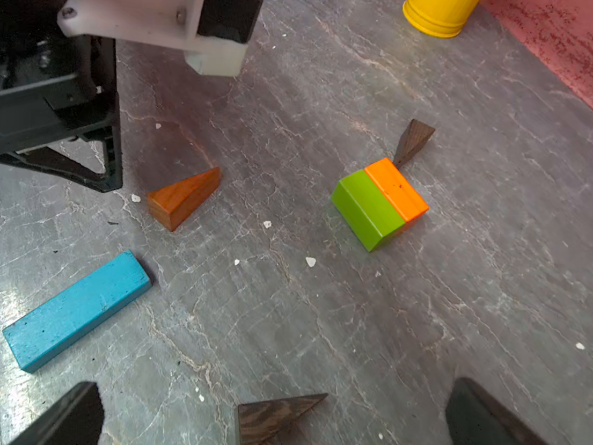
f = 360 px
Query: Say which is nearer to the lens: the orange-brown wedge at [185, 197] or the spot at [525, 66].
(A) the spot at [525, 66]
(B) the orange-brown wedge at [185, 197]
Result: B
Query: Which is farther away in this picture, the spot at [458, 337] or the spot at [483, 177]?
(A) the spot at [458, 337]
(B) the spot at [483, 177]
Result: B
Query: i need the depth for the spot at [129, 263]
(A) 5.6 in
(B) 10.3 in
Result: B
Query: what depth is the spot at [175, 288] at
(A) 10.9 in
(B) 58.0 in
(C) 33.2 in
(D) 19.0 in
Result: A
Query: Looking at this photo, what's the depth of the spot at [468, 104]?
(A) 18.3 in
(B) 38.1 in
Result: A
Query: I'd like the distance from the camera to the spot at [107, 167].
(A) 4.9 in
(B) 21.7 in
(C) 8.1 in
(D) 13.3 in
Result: C
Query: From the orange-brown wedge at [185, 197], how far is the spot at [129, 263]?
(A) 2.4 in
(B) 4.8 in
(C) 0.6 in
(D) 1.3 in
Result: A
